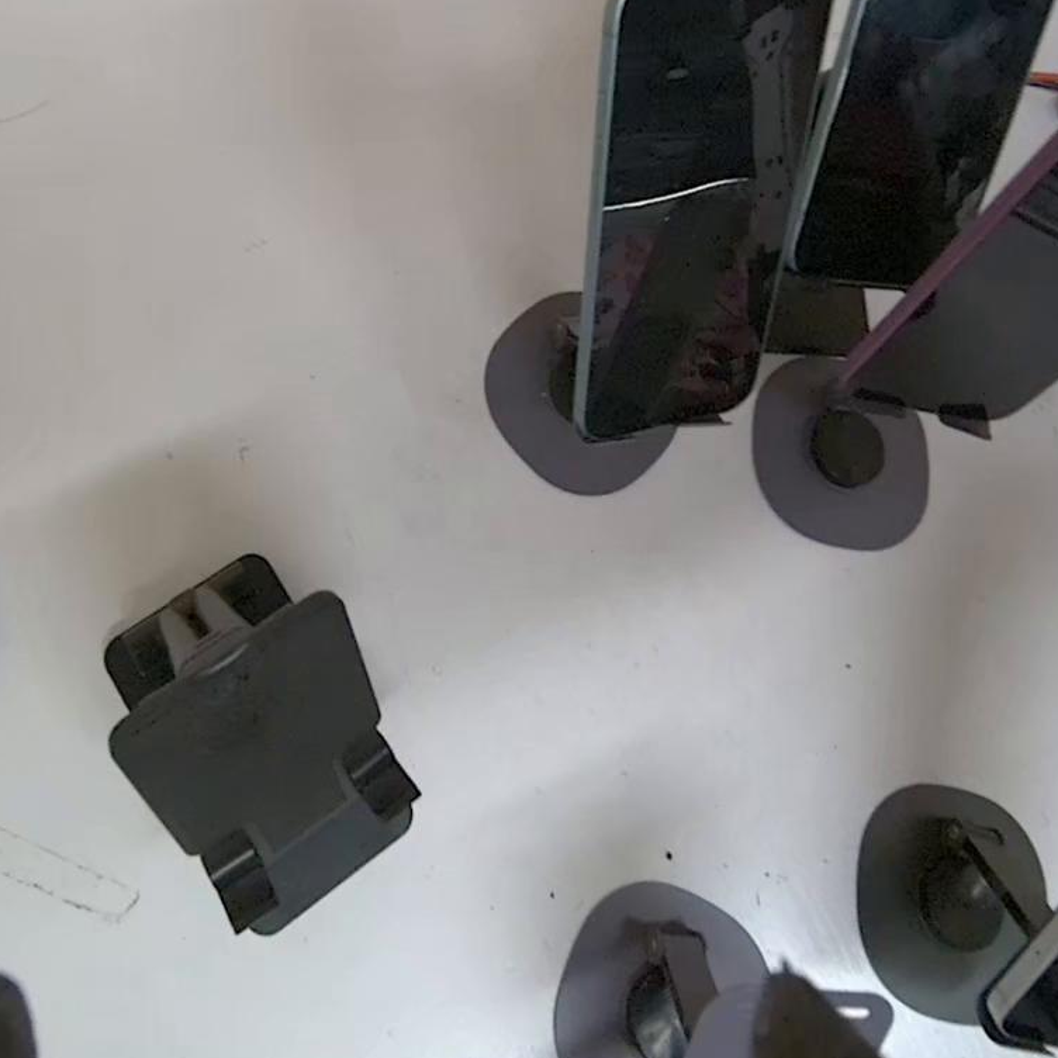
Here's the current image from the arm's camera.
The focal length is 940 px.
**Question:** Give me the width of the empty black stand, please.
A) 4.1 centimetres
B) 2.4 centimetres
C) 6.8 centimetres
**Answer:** C) 6.8 centimetres

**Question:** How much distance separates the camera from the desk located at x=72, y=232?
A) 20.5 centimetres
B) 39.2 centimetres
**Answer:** B) 39.2 centimetres

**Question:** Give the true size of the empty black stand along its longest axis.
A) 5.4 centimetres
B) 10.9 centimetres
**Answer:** B) 10.9 centimetres

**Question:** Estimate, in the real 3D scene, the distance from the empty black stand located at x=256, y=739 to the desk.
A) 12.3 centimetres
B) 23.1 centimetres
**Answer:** B) 23.1 centimetres

